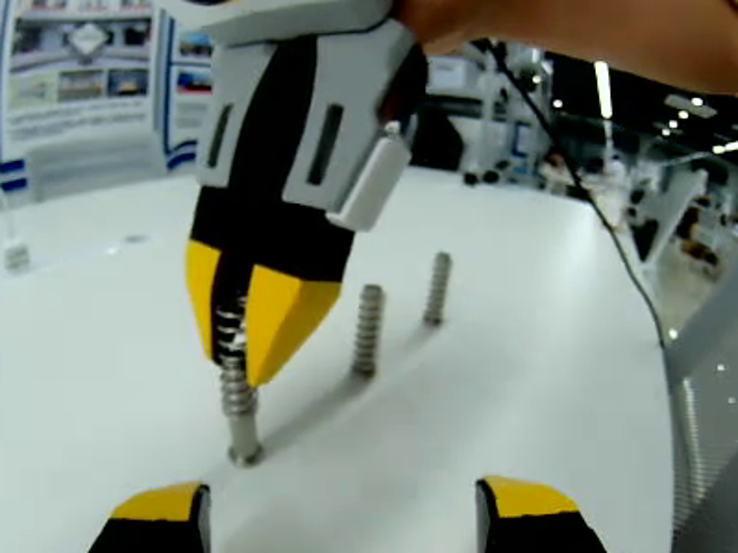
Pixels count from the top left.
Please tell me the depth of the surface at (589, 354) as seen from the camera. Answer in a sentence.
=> The depth of the surface at (589, 354) is 29.5cm.
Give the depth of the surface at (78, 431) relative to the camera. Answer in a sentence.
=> The distance from the camera to the surface at (78, 431) is 15.3cm.
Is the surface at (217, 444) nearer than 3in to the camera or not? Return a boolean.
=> False
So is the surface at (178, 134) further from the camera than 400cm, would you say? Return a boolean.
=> False
